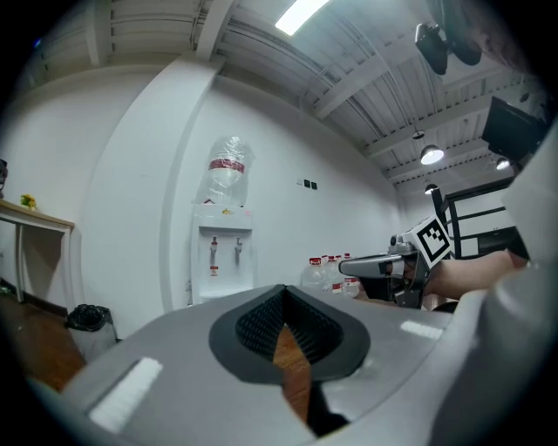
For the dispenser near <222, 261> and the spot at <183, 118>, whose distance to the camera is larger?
the spot at <183, 118>
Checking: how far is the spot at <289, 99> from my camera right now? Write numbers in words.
one hundred sixty-eight centimetres
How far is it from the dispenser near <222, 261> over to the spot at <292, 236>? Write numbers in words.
eighty-five centimetres
